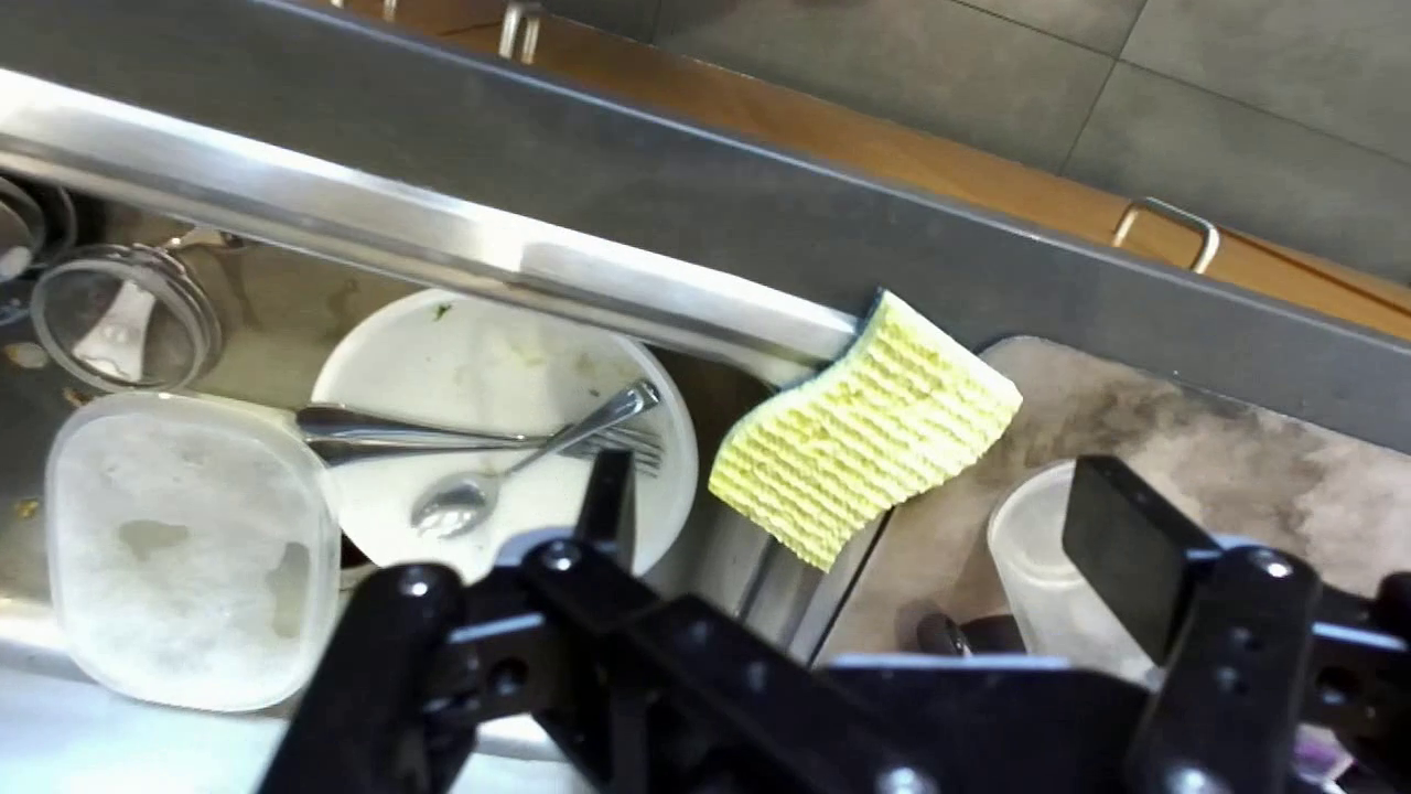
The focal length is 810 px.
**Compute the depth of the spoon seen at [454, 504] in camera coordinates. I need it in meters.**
0.470 meters

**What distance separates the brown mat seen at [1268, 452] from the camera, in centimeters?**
34.4 centimeters

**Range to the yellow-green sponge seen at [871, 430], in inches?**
12.3 inches

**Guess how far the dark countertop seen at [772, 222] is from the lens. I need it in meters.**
0.298 meters

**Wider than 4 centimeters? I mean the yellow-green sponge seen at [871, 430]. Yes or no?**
yes

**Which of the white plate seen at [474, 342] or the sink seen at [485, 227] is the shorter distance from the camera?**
the sink

